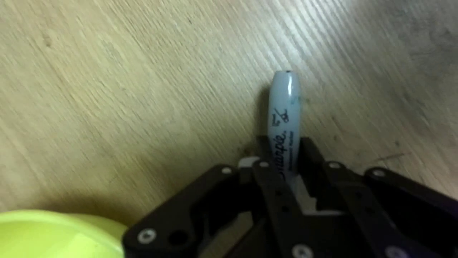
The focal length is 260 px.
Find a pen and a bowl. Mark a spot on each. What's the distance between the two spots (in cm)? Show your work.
Pen: at (284, 122), depth: about 15.5 cm
Bowl: at (53, 236), depth: about 21.3 cm
Gap in the image plane: about 19.8 cm
Depth gap = 21.3 - 15.5 = 5.8 cm
Distance = sqrt(gap in the image plane^2 + depth gap^2) = sqrt(19.8^2 + 5.8^2) = 20.6 cm
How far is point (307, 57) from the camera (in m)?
0.19
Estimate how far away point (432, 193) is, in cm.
10.5
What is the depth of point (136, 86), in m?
0.20
